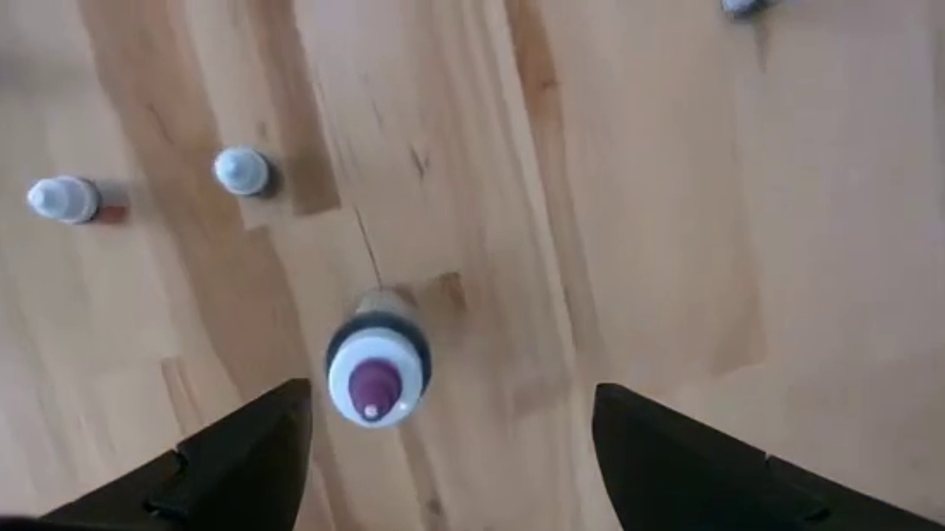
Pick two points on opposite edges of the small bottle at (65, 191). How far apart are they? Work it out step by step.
Actual size ~ 1.7 cm
Edges: (60, 219), (69, 176)
Size in the image = sqrt((69 - 60)**2 + (219 - 176)**2) = 44 px
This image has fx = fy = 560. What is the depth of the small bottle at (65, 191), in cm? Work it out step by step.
Depth = focal length * actual size / size in the image = 560 * 1.7 / 44 = 21.6 cm
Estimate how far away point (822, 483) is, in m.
0.066
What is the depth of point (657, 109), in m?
0.239
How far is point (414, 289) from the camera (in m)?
0.249
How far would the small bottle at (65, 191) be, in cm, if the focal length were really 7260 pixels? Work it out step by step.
Depth = focal length * actual size / size in the image = 7260 * 1.7 / 44 = 280.5 cm
